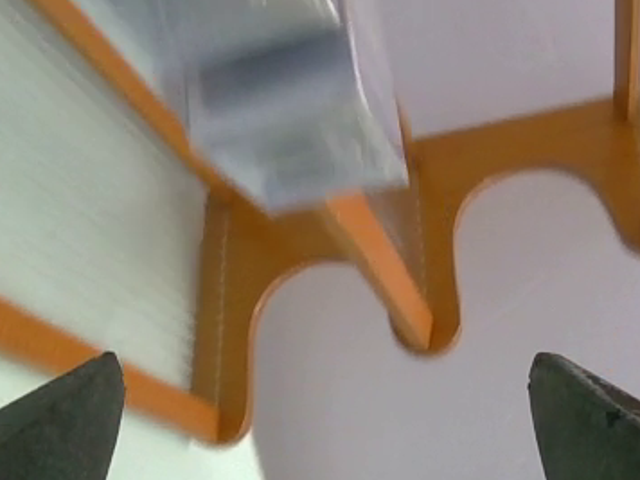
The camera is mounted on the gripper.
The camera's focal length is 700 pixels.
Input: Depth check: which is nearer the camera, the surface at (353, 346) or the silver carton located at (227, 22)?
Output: silver carton located at (227, 22)
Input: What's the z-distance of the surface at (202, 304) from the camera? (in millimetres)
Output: 463
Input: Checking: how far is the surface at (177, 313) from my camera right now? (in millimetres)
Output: 436
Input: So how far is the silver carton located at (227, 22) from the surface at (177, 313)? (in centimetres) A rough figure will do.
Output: 33
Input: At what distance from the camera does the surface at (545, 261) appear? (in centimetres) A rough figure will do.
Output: 51
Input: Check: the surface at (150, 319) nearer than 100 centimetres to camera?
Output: Yep.
